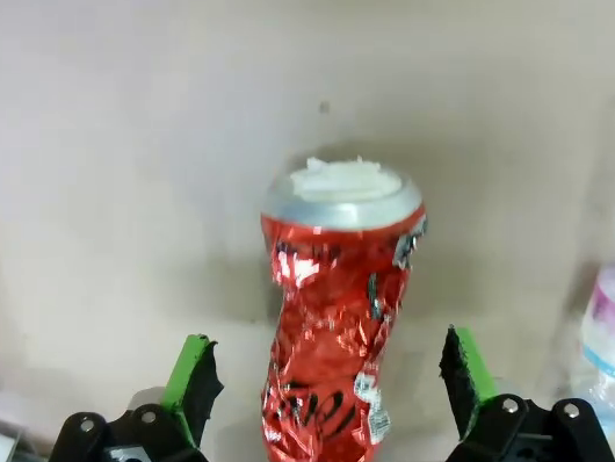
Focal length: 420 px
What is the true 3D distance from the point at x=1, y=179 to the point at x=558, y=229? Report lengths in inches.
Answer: Just about 10.2 in.
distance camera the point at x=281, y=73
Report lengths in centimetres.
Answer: It's roughly 14.7 cm from the lens.
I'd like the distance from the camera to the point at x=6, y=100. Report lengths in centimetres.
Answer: It's roughly 15.1 cm from the lens.
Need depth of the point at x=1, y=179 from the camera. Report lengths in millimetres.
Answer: It's 164 mm away.
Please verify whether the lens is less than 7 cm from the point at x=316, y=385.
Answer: No
